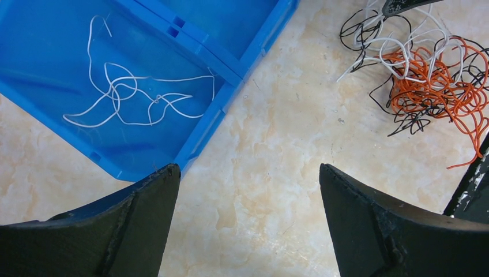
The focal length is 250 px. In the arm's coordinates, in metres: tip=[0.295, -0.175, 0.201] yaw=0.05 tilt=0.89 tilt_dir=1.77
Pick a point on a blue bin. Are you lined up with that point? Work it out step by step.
Blue bin: pixel (45, 82)
Going straight down, the gripper lands at: (273, 154)
Error right in the picture: about -0.283 m
Error up in the picture: about 0.091 m
Picture right, in the arm's axes = (cos(yaw), sin(yaw)) = (cos(0.05), sin(0.05)) = (0.999, 0.050)
Picture up, in the arm's axes = (-sin(yaw), cos(yaw)) = (-0.050, 0.999)
Move = error right * picture right + error up * picture up = -0.283 * (0.999, 0.050) + 0.091 * (-0.050, 0.999) = (-0.287, 0.077) m
Target = tip + move = (0.295, -0.175) + (-0.287, 0.077) = (0.008, -0.098) m
Length of the move = sqrt((-0.287)^2 + 0.077^2) = 0.297 m
Lined up (within 0.02 m)? 0.297 >= 0.02, so no
